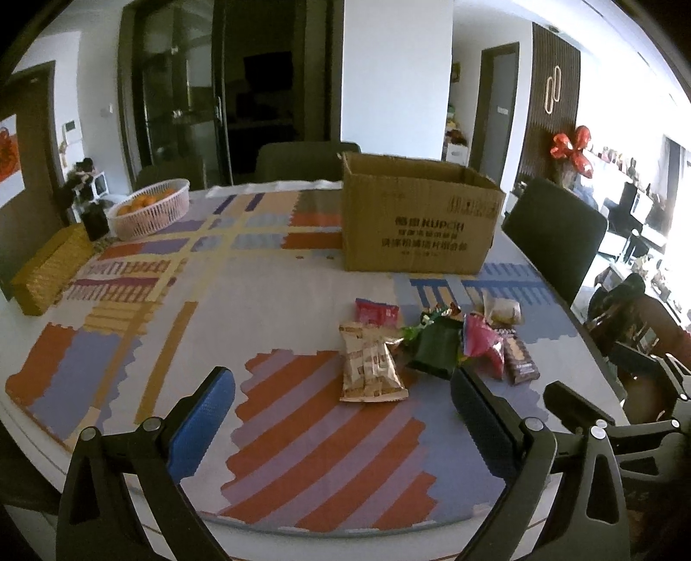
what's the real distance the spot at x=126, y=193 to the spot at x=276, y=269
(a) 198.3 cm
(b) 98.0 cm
(a) 198.3 cm
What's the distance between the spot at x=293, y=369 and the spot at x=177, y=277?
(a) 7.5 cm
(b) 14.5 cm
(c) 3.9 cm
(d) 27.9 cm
(d) 27.9 cm
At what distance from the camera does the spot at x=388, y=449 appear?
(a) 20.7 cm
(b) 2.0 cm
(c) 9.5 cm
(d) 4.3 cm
(a) 20.7 cm
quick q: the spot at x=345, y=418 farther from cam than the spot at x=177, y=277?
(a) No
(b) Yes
(a) No
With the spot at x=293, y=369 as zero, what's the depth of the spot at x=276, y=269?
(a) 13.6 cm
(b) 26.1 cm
(a) 13.6 cm
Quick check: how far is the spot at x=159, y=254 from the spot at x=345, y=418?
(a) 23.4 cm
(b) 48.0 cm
(b) 48.0 cm
